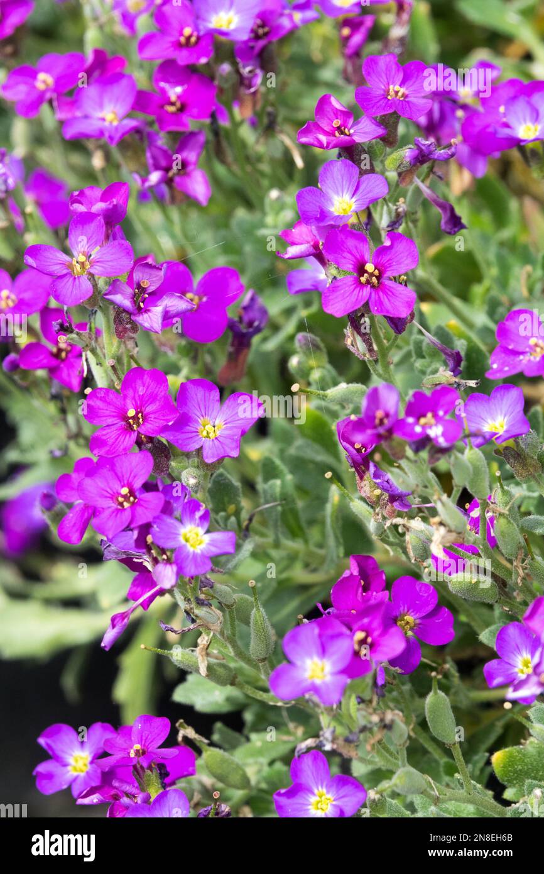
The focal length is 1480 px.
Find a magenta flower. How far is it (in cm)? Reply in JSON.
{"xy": [80, 259], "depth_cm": 28.0}
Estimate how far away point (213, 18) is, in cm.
33.9
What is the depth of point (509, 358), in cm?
29.8
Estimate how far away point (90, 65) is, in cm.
35.7
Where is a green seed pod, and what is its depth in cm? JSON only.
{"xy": [260, 631], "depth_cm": 28.2}
